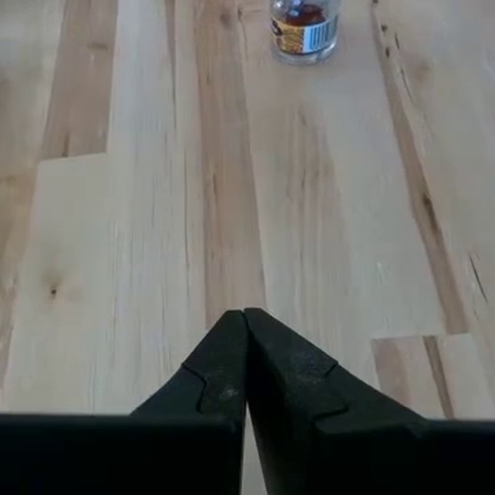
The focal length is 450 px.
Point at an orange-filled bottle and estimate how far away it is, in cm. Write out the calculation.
Position in the image: (307, 32)
Endpoints: (272, 32), (337, 32)
Size in the image = 337 − 272 = 65 px
Actual size ≈ 3.8 cm
Depth = focal length × actual size / size in the image = 450 × 3.8 / 65 = 26.3 cm
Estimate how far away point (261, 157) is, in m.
0.252
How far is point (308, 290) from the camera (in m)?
0.214
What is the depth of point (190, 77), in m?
0.289
